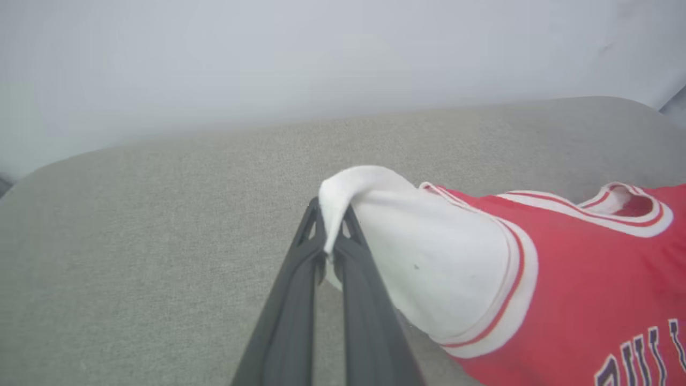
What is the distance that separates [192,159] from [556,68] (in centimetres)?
79.1

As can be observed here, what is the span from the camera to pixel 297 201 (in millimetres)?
285

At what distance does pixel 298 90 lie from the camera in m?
0.51

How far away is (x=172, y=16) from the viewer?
0.38 meters

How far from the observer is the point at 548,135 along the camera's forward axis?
0.38 metres

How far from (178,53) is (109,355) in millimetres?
424

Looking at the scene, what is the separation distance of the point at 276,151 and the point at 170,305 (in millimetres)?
205

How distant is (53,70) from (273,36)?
358 millimetres

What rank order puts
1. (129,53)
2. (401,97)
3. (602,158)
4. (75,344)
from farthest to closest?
(401,97), (129,53), (602,158), (75,344)

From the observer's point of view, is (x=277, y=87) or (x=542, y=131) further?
(x=277, y=87)

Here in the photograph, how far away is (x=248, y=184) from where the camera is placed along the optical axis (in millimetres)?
304

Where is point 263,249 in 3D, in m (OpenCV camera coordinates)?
(-0.074, 0.062, 0.249)

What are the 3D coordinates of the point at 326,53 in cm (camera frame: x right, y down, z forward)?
(-2.7, -23.6, 46.8)

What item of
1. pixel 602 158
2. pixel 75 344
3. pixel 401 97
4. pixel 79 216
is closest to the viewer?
pixel 75 344

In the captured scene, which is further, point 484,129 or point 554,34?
point 554,34

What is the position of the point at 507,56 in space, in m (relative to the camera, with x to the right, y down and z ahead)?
(0.357, -0.275, 0.550)

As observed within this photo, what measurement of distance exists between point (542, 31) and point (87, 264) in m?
0.82

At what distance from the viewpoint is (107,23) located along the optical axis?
0.37 meters

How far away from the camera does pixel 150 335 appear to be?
0.20 metres

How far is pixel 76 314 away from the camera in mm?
210

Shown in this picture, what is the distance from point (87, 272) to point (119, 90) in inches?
13.85

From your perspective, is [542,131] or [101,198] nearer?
[101,198]

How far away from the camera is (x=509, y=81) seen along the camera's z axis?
23.69 inches
